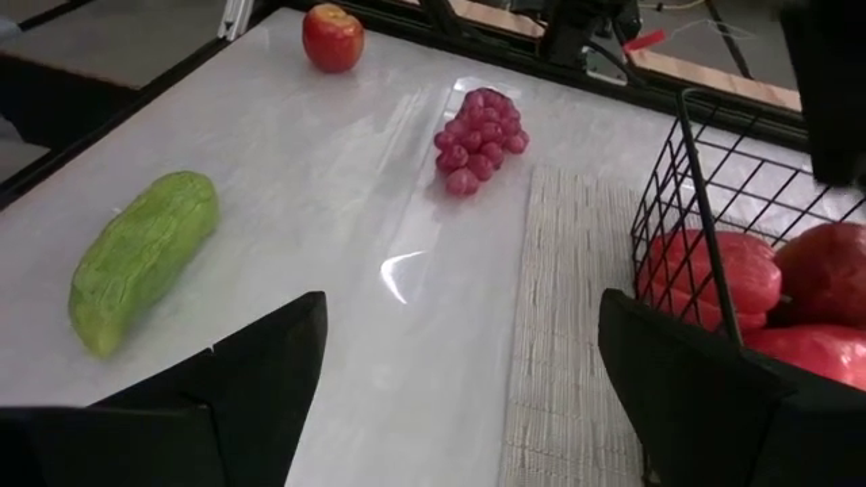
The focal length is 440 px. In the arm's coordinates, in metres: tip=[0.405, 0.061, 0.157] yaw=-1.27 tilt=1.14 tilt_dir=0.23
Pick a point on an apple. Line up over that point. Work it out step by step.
Apple: at (332, 27)
Going straight down, the gripper lands: below the picture
Error right in the picture: about -0.096 m
Error up in the picture: about 0.391 m
Picture right, in the arm's axes = (cos(yaw), sin(yaw)) = (cos(-1.27), sin(-1.27)) = (0.296, -0.955)
Picture up, in the arm's axes = (-sin(yaw), cos(yaw)) = (0.955, 0.296)
Move = error right * picture right + error up * picture up = -0.096 * (0.296, -0.955) + 0.391 * (0.955, 0.296) = (0.345, 0.207) m
Goal = tip + move = (0.405, 0.061) + (0.345, 0.207) = (0.750, 0.268) m
Length of the move = sqrt(0.345^2 + 0.207^2) = 0.402 m
Already lined up (within 0.02 m)? 0.402 >= 0.02, so no
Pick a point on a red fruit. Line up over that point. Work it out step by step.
Red fruit: at (822, 257)
Going straight down, the gripper lands: below the picture
Error right in the picture: about 0.266 m
Error up in the picture: about 0.132 m
Picture right, in the arm's axes = (cos(yaw), sin(yaw)) = (cos(-1.27), sin(-1.27)) = (0.296, -0.955)
Picture up, in the arm's axes = (-sin(yaw), cos(yaw)) = (0.955, 0.296)
Move = error right * picture right + error up * picture up = 0.266 * (0.296, -0.955) + 0.132 * (0.955, 0.296) = (0.205, -0.215) m
Goal = tip + move = (0.405, 0.061) + (0.205, -0.215) = (0.610, -0.154) m
Length of the move = sqrt(0.205^2 + (-0.215)^2) = 0.297 m
Already lined up (within 0.02 m)? 0.297 >= 0.02, so no
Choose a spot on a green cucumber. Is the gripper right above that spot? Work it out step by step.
Green cucumber: at (145, 245)
Going straight down, the gripper lands: below the picture
Error right in the picture: about -0.159 m
Error up in the picture: about 0.111 m
Picture right, in the arm's axes = (cos(yaw), sin(yaw)) = (cos(-1.27), sin(-1.27)) = (0.296, -0.955)
Picture up, in the arm's axes = (-sin(yaw), cos(yaw)) = (0.955, 0.296)
Move = error right * picture right + error up * picture up = -0.159 * (0.296, -0.955) + 0.111 * (0.955, 0.296) = (0.059, 0.185) m
Goal = tip + move = (0.405, 0.061) + (0.059, 0.185) = (0.464, 0.246) m
Length of the move = sqrt(0.059^2 + 0.185^2) = 0.194 m
Lined up (within 0.02 m)? 0.194 >= 0.02, so no
